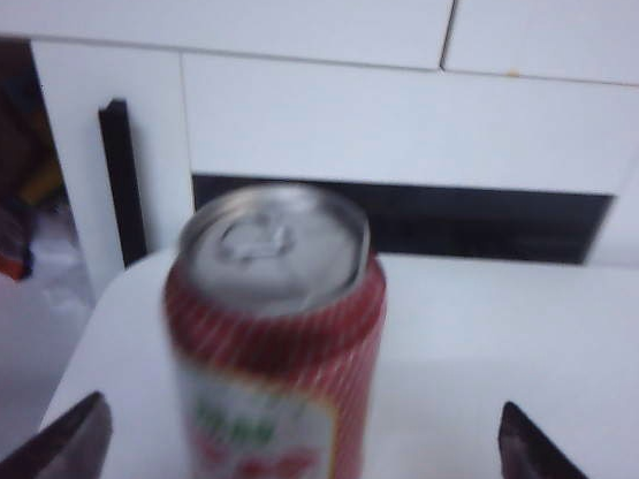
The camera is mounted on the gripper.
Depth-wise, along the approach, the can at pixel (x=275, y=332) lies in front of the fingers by 3.3 cm.
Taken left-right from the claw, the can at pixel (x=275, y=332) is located 1.1 cm left.
